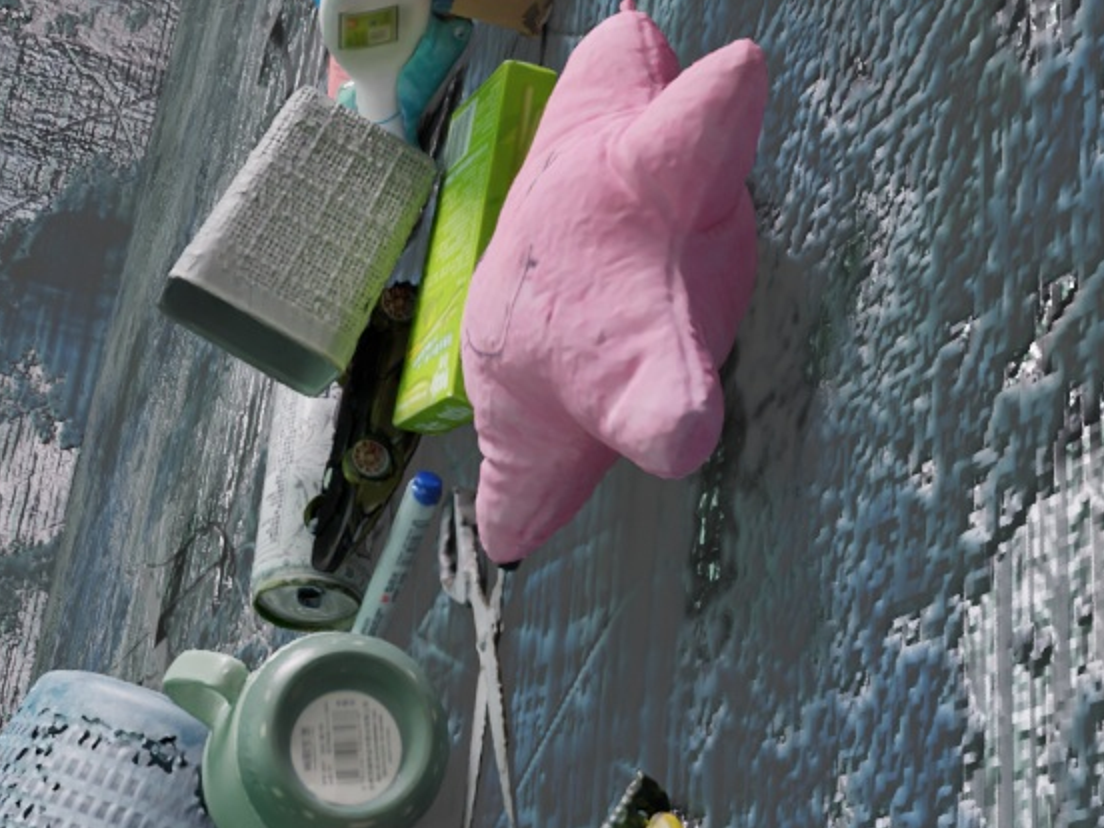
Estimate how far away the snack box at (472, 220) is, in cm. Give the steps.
Endpoints: (512, 60), (418, 433)
Physical size ≈ 17.2 cm
Size in pixels = √((512 - 418)² + (433 - 60)²) = 385 px
Focal length ≈ 1840 px
Depth = focal length × physical size / size in pixels = 1840 × 17.2 / 385 = 82.2 cm
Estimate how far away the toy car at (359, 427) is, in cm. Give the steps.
Endpoints: (411, 283), (329, 573)
Physical size ≈ 14.5 cm
Size in pixels = √((411 - 329)² + (573 - 283)²) = 301 px
Depth = focal length × physical size / size in pixels = 1840 × 14.5 / 301 = 88.6 cm
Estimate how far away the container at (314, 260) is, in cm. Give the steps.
Endpoints: (373, 122), (236, 356)
Physical size ≈ 12.8 cm
Size in pixels = √((373 - 236)² + (356 - 122)²) = 271 px
Depth = focal length × physical size / size in pixels = 1840 × 12.8 / 271 = 86.9 cm
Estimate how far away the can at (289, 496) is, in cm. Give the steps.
Endpoints: (314, 397), (302, 631)
Physical size ≈ 11.9 cm
Size in pixels = √((314 - 302)² + (631 - 397)²) = 234 px
Depth = focal length × physical size / size in pixels = 1840 × 11.9 / 234 = 93.6 cm
